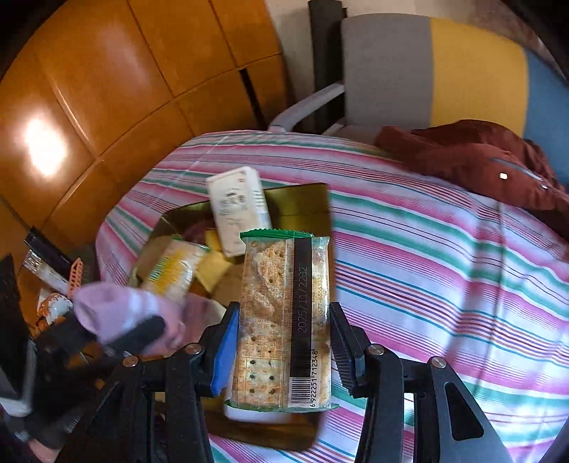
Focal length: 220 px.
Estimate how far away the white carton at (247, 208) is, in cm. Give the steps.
Physical size ≈ 6.2 cm
Endpoints: (214, 218), (266, 204)
Size in pixels = √((266 − 214)² + (218 − 204)²) = 54 px
Depth = focal length × physical size / size in pixels = 220 × 6.2 / 54 = 25.3 cm
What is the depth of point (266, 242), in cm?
13.1
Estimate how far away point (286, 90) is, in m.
1.080
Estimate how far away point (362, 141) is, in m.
0.723
